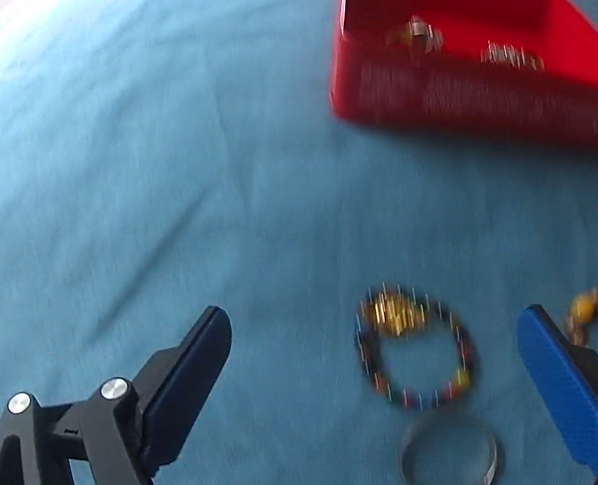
Prompt: Straight-line distance, the surface at x=379, y=177 to the surface at x=255, y=451 (m)? No need to be exact.
Response: 0.17

Prompt: How far away from the viewer does the surface at x=255, y=451 sit (m)? No need to be exact.
Response: 0.16

Prompt: Distance from the surface at x=487, y=35 to the surface at x=140, y=303 (m)? No need to be exact.
Response: 0.41

Prompt: Now find how far the surface at x=68, y=238 is from the surface at x=544, y=211. I need it in m. No need to be exact.
Response: 0.31

Prompt: does the surface at x=487, y=35 exceed 0.48 m in distance from the camera
Response: no

Prompt: depth from camera for the surface at x=140, y=303
I need it in m. No need to be exact.
Response: 0.20

Prompt: what is distance of the surface at x=379, y=177 to the camera
I need it in m. No need to be exact.
Response: 0.23

